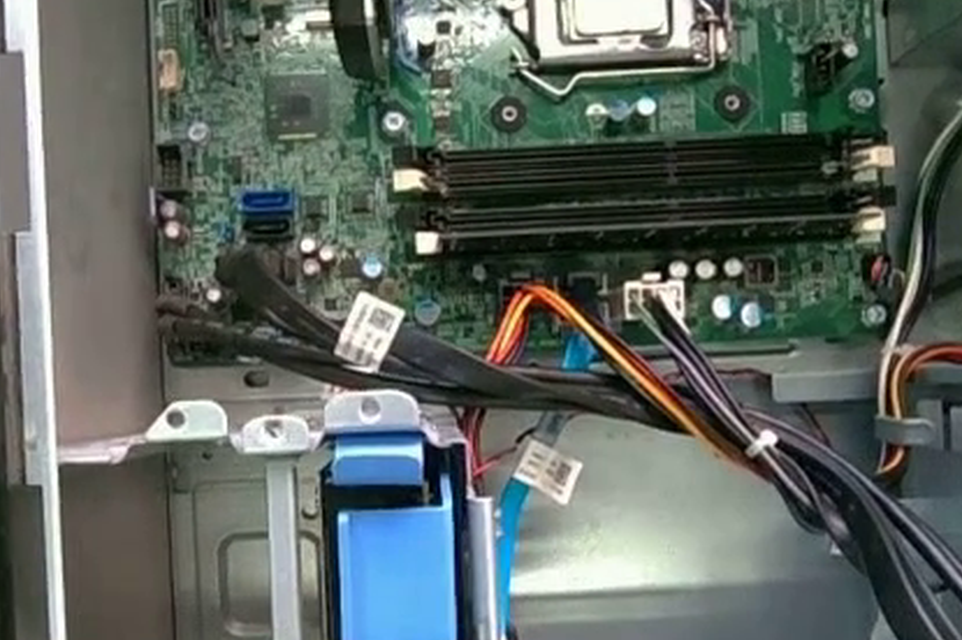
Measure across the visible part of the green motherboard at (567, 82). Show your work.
Physical span ≈ 24.2 cm
Opposite edges: (156, 82), (877, 82)
Span in the image = 877 - 156 = 721 px
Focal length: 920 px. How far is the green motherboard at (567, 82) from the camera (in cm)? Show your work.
Depth = focal length · physical span / span in the image = 920 · 24.2 / 721 = 30.9 cm
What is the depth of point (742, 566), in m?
0.32
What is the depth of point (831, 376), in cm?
31.0
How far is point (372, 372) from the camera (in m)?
0.25
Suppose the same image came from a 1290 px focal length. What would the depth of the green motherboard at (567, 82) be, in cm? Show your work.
Depth = focal length · physical span / span in the image = 1290 · 24.2 / 721 = 43.3 cm
